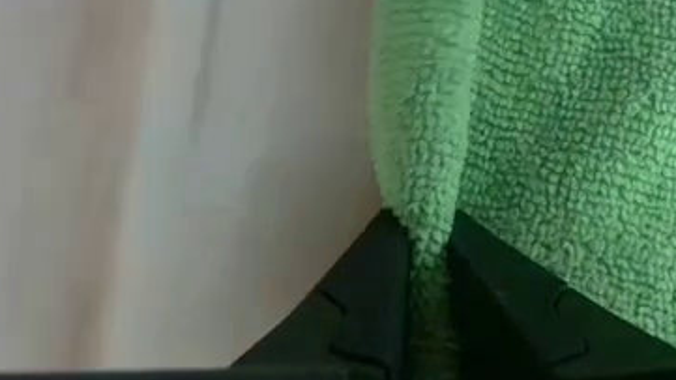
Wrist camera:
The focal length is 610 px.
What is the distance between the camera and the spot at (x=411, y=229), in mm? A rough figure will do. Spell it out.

ninety-six millimetres

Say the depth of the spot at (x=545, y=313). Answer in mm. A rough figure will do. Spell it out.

sixty-nine millimetres

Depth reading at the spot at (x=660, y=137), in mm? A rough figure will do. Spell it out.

one hundred eighteen millimetres

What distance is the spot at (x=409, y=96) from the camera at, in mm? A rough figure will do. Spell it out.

one hundred six millimetres

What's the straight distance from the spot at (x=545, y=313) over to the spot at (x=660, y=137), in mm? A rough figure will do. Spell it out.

sixty-nine millimetres

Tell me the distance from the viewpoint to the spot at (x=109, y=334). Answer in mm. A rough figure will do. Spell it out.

one hundred nine millimetres

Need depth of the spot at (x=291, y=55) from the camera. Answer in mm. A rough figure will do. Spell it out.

one hundred eleven millimetres

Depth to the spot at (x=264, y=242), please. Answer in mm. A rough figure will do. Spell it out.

one hundred ten millimetres

